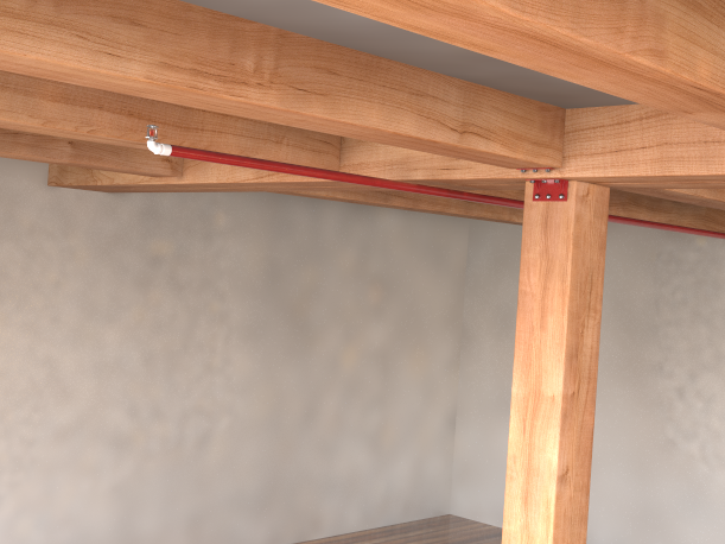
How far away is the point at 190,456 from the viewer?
29.7 ft

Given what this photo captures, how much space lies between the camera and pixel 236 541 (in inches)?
372

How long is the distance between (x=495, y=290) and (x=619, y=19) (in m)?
8.95

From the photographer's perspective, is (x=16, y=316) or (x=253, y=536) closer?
(x=16, y=316)

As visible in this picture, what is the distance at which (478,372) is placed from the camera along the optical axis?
1130 centimetres

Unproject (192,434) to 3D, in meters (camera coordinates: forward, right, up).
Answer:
(9.07, -1.45, -1.39)

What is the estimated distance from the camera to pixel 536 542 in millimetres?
4834

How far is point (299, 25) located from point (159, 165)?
3382 mm

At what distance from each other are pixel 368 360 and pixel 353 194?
9.99 ft

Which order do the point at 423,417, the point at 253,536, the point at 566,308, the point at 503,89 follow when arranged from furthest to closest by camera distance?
the point at 423,417 > the point at 253,536 > the point at 566,308 > the point at 503,89

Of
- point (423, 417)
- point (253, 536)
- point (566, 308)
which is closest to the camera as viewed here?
point (566, 308)

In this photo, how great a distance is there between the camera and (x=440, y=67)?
3.96 m

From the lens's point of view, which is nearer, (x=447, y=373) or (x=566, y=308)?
(x=566, y=308)

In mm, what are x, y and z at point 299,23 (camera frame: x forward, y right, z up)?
(3424, -202, 805)

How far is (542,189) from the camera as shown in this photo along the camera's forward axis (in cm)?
490

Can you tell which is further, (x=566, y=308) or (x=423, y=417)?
(x=423, y=417)

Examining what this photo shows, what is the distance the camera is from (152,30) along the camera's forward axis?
319 cm

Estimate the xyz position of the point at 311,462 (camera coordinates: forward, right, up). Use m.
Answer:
(10.04, -0.48, -1.81)

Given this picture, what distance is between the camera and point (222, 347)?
30.3 ft

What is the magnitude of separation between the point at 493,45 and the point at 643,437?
26.7ft

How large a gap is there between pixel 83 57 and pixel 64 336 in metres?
5.49

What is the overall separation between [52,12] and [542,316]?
2714 millimetres

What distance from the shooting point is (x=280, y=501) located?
979cm
